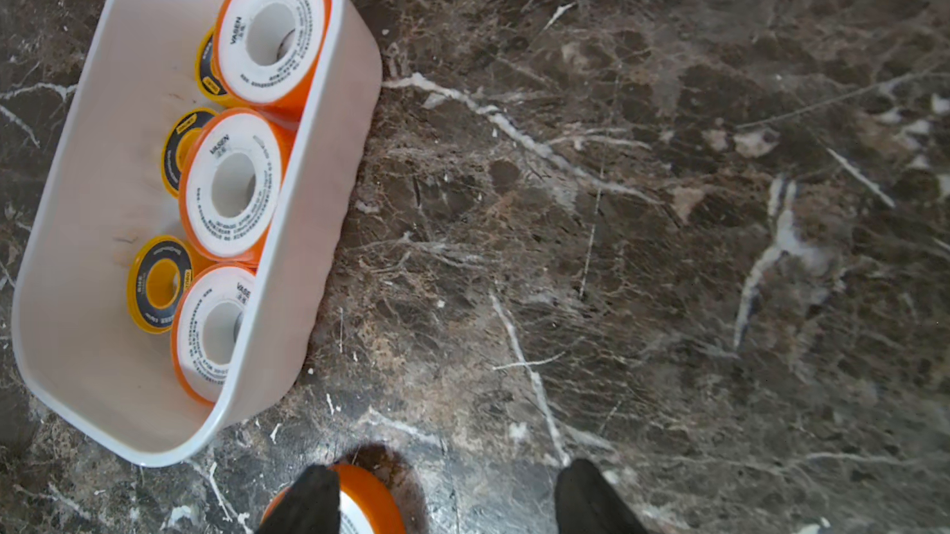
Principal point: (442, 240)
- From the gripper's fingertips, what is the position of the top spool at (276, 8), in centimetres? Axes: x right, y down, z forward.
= (-8.9, -16.0, 12.7)
